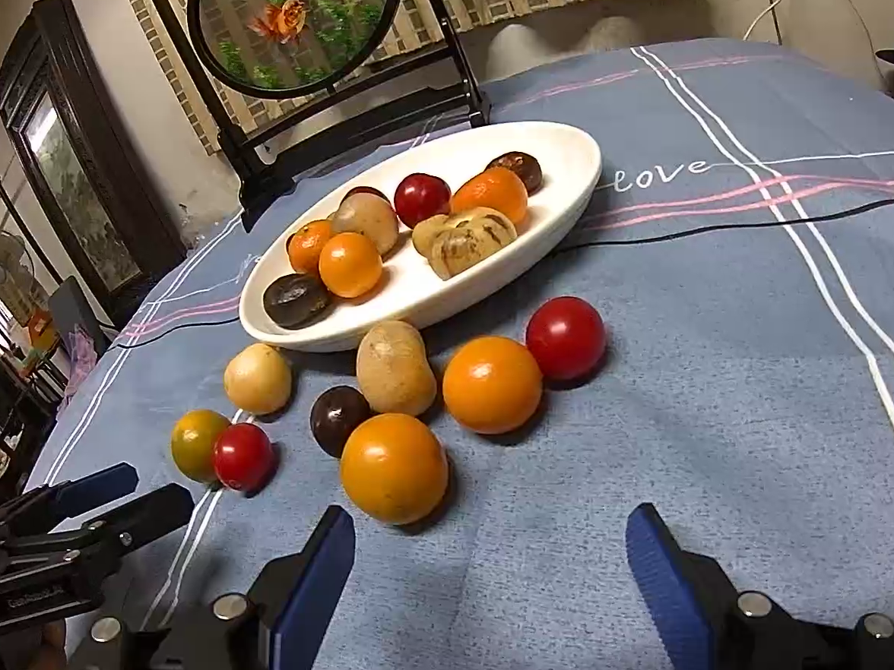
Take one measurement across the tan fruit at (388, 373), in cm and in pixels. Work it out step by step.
Real size: about 3.1 cm
Edge pixels: (357, 384), (428, 360)
Size in pixels = sqrt((428 - 357)^2 + (384 - 360)^2) = 75 px
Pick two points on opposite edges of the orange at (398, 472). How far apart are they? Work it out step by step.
Real size: about 3.7 cm
Edge pixels: (355, 429), (435, 509)
Size in pixels = sqrt((435 - 355)^2 + (509 - 429)^2) = 113 px
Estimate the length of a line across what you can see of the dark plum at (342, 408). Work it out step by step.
Real size: about 2.8 cm
Edge pixels: (317, 443), (357, 389)
Size in pixels = sqrt((357 - 317)^2 + (443 - 389)^2) = 67 px
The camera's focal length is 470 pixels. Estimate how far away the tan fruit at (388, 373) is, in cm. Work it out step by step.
Depth = focal length * real size / size in pixels = 470 * 3.1 / 75 = 19.4 cm
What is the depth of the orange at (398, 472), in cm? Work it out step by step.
Depth = focal length * real size / size in pixels = 470 * 3.7 / 113 = 15.4 cm
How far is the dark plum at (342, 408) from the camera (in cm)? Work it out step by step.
Depth = focal length * real size / size in pixels = 470 * 2.8 / 67 = 19.6 cm
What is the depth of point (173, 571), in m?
0.181
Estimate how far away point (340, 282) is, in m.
0.257
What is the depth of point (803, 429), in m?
0.128
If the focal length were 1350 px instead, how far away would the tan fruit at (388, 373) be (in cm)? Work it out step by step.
Depth = focal length * real size / size in pixels = 1350 * 3.1 / 75 = 55.8 cm
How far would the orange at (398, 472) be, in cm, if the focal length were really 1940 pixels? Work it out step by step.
Depth = focal length * real size / size in pixels = 1940 * 3.7 / 113 = 63.5 cm
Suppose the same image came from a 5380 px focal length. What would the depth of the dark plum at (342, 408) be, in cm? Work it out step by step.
Depth = focal length * real size / size in pixels = 5380 * 2.8 / 67 = 224.8 cm
